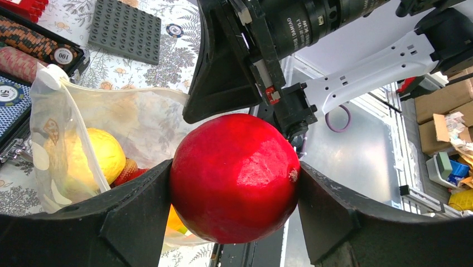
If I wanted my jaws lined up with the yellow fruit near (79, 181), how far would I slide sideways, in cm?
15.4 cm left
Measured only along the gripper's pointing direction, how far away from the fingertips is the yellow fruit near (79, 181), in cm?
3.5 cm
